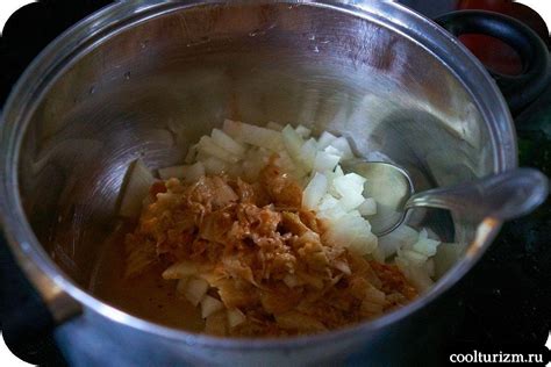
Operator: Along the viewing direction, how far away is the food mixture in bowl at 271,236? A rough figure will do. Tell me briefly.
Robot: About 38 cm from the camera.
